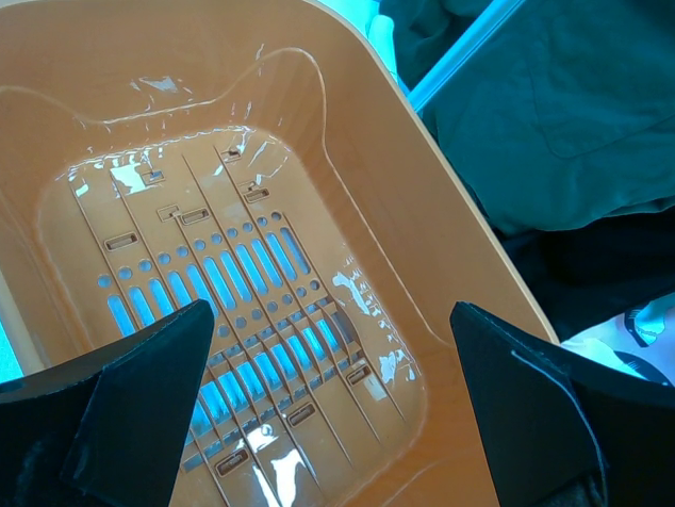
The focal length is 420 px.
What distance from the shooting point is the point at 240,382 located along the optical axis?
332mm

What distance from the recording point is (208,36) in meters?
0.30

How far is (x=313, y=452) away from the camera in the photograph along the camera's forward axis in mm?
335

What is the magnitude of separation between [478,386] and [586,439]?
0.05 metres

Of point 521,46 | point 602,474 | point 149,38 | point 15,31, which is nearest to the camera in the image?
point 602,474

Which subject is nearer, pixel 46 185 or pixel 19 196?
pixel 19 196

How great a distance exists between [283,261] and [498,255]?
7.53 inches

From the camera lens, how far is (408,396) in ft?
1.26

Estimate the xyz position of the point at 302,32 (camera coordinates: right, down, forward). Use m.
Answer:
(-0.028, -0.176, 0.329)

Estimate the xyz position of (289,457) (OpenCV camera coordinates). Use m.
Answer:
(-0.038, 0.162, 0.326)

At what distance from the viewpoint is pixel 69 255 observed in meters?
0.32

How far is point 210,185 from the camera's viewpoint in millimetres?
385

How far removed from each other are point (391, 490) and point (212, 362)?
171mm

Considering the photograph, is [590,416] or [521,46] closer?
[590,416]

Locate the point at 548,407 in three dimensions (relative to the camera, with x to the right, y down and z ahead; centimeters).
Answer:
(4.3, 3.1, 8.3)

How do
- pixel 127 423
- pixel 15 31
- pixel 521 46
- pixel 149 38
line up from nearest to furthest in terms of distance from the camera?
1. pixel 127 423
2. pixel 15 31
3. pixel 149 38
4. pixel 521 46

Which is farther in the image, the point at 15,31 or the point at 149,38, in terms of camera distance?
the point at 149,38

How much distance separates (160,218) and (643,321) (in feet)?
1.54

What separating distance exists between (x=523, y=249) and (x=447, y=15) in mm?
317

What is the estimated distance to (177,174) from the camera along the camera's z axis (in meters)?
0.38

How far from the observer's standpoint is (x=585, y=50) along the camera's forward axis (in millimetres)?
373

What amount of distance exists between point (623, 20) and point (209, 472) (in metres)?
0.48

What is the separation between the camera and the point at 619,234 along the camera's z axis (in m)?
0.42
